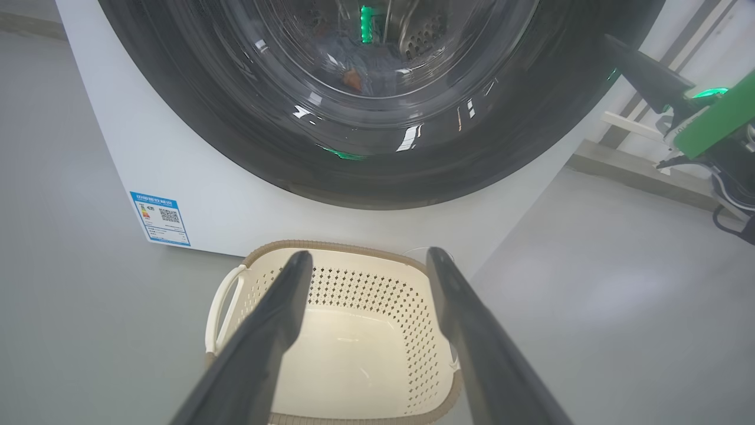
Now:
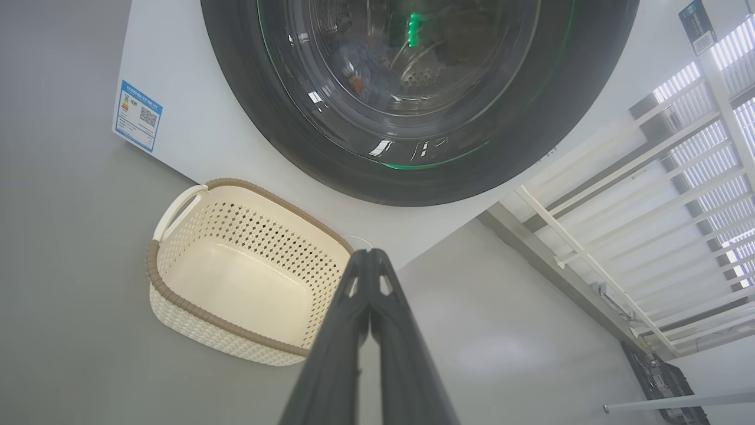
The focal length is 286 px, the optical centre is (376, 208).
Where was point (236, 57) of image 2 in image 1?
[206, 119]
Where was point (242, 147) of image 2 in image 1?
[264, 205]
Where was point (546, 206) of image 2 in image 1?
[620, 113]
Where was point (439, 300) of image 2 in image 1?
[543, 272]
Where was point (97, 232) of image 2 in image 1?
[168, 348]
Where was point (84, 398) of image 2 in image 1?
out of view
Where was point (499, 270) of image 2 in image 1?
[595, 207]
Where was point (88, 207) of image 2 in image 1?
[152, 326]
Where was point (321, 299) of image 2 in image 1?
[412, 330]
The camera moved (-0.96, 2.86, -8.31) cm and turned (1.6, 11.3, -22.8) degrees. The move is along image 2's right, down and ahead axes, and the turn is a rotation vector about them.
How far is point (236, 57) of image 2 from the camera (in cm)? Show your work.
Same point in image 1: (206, 119)
Lens distortion: small
With the camera's turn undone = (206, 119) rotated by (-1.6, -11.3, 22.8) degrees = (179, 38)
Disparity in x = 179 − 236 = -57 px
Pixels from centre = 179 − 376 = -197 px
Depth = (focal length × move right − pixels from centre × move ahead) ÷ disparity = (286 × (-0.96) − (-197) × (-8.31)) ÷ (-57) = (-274.56 − 1637.07) ÷ (-57) = -1911.63 ÷ (-57) = 33.5 cm
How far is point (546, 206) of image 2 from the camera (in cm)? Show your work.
Same point in image 1: (620, 113)
Lens distortion: too large to triangulate
Depth by eye ≈ 156.6 cm
